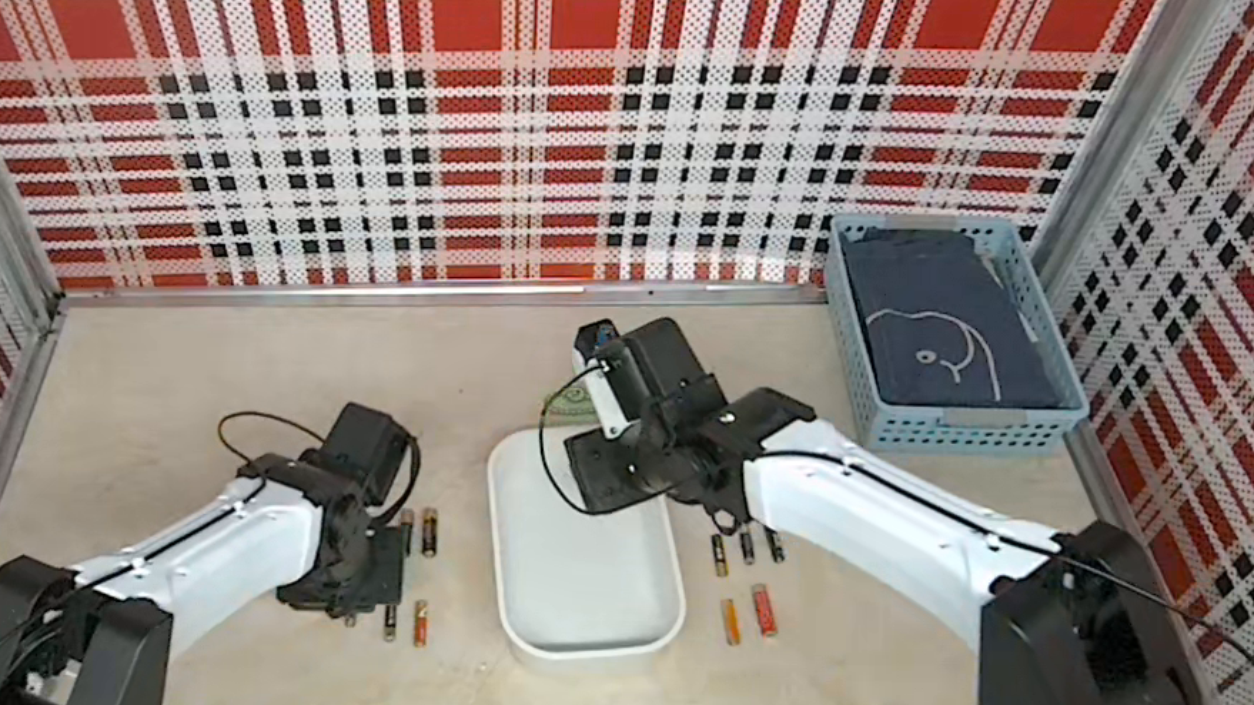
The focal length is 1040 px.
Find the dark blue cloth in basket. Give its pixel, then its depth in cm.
(942, 320), 109.6 cm
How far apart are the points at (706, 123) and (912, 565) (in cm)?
68.4
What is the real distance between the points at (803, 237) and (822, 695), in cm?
56.6
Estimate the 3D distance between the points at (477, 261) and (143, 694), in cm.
85.7
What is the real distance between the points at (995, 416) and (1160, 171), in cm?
30.2
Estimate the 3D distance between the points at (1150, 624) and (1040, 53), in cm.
73.3
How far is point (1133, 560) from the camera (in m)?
0.51
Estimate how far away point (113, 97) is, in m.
1.07
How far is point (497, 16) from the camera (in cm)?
100.6
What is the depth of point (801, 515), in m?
0.63
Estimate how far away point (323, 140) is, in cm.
113.5
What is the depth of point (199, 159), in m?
1.15
